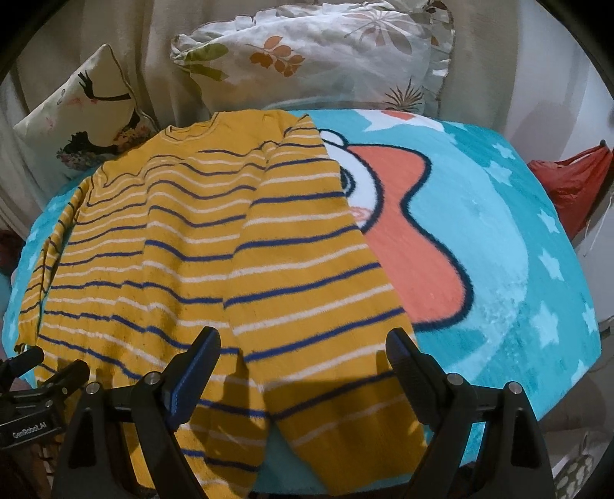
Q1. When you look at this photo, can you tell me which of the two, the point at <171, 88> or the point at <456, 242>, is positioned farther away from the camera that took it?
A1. It would be the point at <171, 88>.

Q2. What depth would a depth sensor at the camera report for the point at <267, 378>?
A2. I'd say 13.8 centimeters.

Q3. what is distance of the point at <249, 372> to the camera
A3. I'd estimate 14.6 centimeters.

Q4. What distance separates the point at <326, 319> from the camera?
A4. About 15.7 centimeters.

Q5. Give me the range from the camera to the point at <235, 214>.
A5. I'd estimate 22.3 centimeters.

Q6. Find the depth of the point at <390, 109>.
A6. It's 35.0 centimeters away.

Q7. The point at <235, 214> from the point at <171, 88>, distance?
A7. 38.0 centimeters

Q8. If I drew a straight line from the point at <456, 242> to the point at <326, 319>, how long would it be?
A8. 15.9 centimeters or so.

